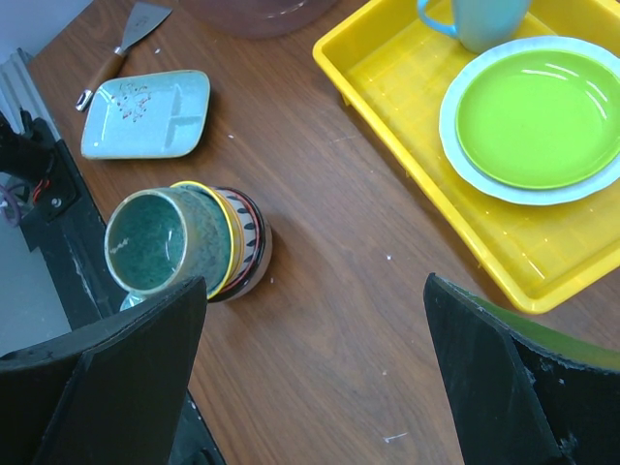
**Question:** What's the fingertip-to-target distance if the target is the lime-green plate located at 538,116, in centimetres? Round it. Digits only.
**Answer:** 34

